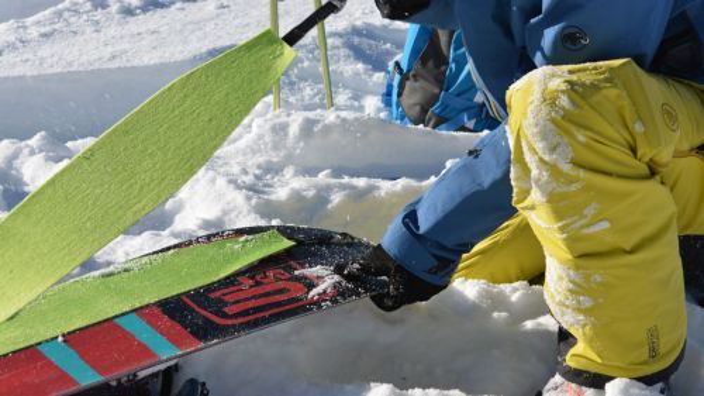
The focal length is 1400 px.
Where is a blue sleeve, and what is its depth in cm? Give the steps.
Position in the image: (454, 212)
Opposite edges: (406, 268), (508, 148)
Size in pixels = √((508 - 406)² + (268 - 148)²) = 157 px
Real size ≈ 28.8 cm
Distance from the camera = focal length × real size / size in pixels = 1400 × 28.8 / 157 = 256.8 cm
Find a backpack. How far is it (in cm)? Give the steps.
Position in the image: (435, 83)
Opposite edges: (406, 35), (465, 130)
Size in pixels = √((465 - 406)² + (130 - 35)²) = 112 px
Real size ≈ 34.9 cm
Distance from the camera = focal length × real size / size in pixels = 1400 × 34.9 / 112 = 436.2 cm
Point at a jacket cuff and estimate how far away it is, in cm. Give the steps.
Position in the image: (413, 252)
Opposite edges: (387, 229), (444, 285)
Size in pixels = √((444 - 387)² + (285 - 229)²) = 80 px
Real size ≈ 15.1 cm
Distance from the camera = focal length × real size / size in pixels = 1400 × 15.1 / 80 = 264.2 cm
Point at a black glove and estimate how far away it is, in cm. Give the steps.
Position in the image: (396, 281)
Opposite edges: (338, 268), (431, 296)
Size in pixels = √((431 - 338)² + (296 - 268)²) = 97 px
Real size ≈ 18.5 cm
Distance from the camera = focal length × real size / size in pixels = 1400 × 18.5 / 97 = 267.0 cm
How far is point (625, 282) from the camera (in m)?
2.181
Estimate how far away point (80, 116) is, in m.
4.715
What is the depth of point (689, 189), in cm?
247.7
